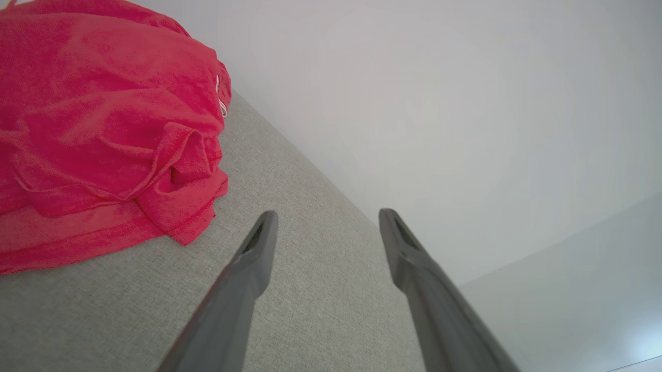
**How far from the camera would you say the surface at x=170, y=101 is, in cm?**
About 21.8 cm.

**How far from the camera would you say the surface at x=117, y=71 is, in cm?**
About 20.8 cm.

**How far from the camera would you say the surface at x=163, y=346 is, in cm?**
About 15.4 cm.

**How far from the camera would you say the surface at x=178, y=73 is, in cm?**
About 25.0 cm.

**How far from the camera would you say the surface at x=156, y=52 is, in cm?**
About 24.4 cm.

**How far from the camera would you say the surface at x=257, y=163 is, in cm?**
About 32.2 cm.

